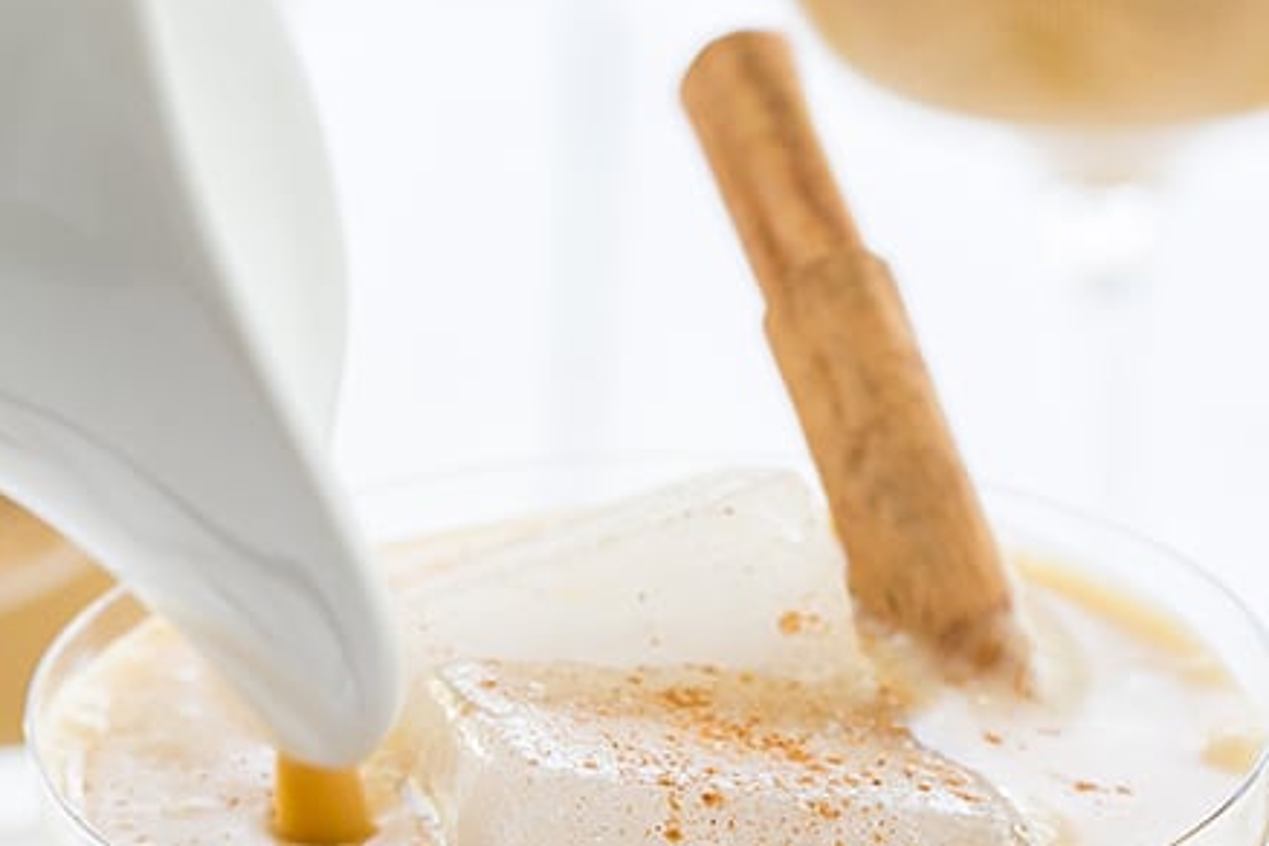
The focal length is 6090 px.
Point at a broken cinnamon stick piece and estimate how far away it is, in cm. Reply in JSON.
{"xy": [850, 369], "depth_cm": 47.4}
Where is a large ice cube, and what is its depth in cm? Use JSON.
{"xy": [699, 812], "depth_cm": 43.9}
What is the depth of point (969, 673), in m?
0.47
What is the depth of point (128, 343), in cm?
40.6
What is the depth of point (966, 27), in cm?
64.8
